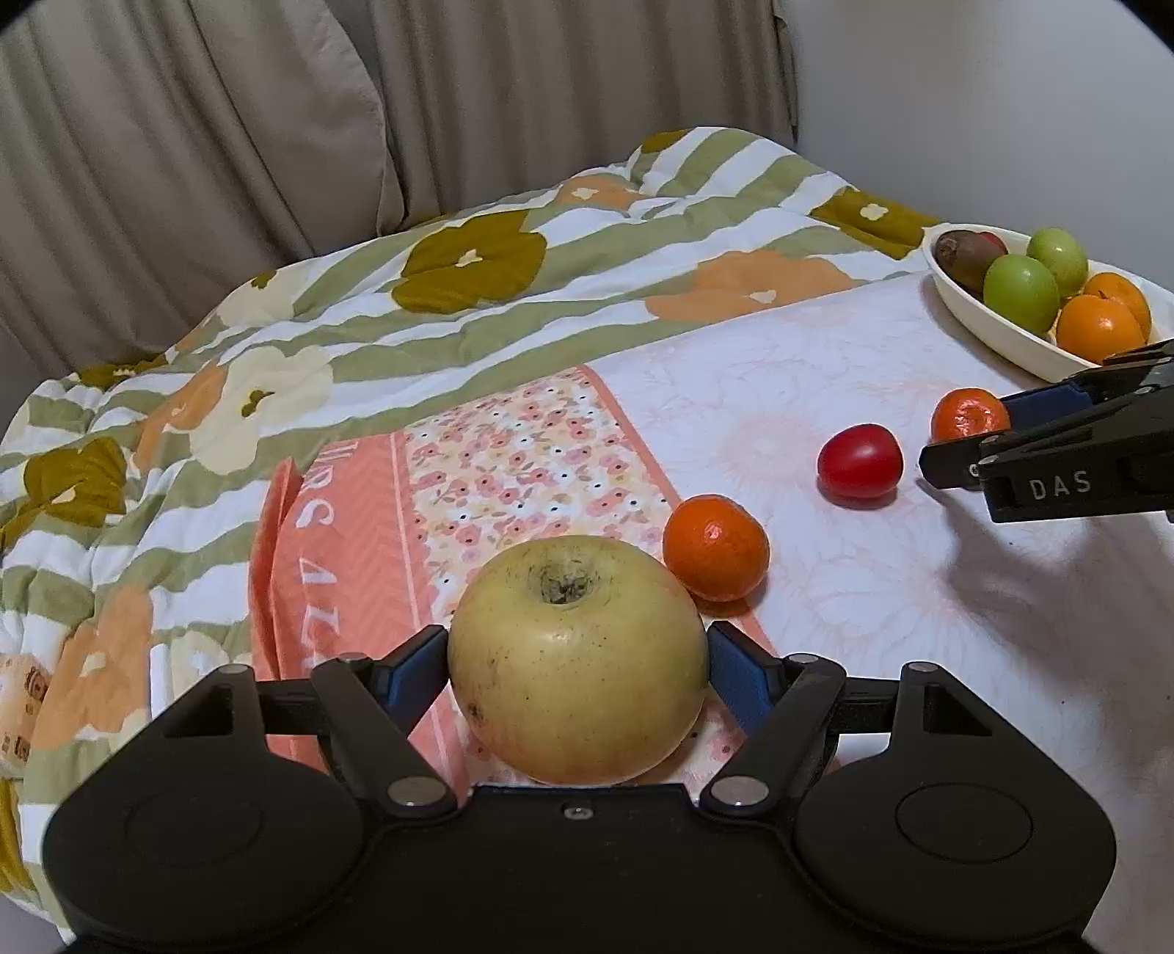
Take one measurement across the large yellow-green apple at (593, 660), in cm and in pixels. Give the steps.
True size ≈ 6.4 cm
Endpoints: (448, 660), (708, 660)
Size in the image = 708 - 448 = 260 px
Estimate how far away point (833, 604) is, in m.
0.178
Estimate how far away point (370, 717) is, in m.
0.079
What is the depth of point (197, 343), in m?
0.994
